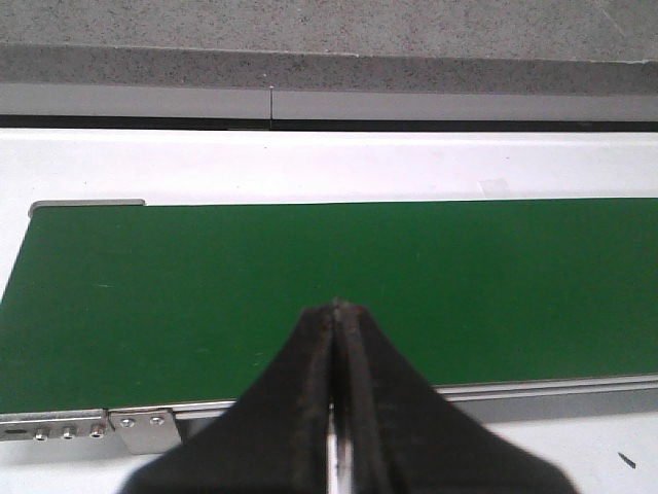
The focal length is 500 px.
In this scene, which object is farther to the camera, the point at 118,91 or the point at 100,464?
the point at 118,91

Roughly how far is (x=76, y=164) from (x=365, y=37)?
30.4 centimetres

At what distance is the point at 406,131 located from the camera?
576mm

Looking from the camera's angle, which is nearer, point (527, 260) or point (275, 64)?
point (527, 260)

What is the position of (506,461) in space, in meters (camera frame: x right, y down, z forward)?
(0.021, 0.029, 0.061)

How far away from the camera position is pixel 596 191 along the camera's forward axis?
52.4 cm

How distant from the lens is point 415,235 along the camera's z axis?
37.5 cm

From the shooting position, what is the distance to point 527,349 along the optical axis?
32.2 centimetres

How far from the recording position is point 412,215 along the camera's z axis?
388 mm

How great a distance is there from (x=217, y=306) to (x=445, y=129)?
1.211ft

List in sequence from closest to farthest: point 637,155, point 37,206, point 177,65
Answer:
point 37,206, point 177,65, point 637,155

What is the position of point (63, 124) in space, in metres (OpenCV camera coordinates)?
(-0.274, -0.103, 0.521)

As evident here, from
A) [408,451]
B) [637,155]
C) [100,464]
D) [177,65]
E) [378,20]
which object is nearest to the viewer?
[408,451]

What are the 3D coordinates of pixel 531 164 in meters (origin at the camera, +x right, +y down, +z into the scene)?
(0.216, -0.064, 0.544)

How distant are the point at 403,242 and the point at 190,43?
269mm

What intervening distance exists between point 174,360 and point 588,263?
29.4cm

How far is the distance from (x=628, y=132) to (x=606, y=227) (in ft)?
0.91

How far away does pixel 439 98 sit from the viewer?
53.8 centimetres

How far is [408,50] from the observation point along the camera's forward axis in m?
0.49

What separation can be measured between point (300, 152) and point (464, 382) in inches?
11.76

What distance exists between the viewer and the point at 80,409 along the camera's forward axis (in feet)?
0.90

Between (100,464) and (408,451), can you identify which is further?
(100,464)

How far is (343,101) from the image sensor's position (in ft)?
1.73
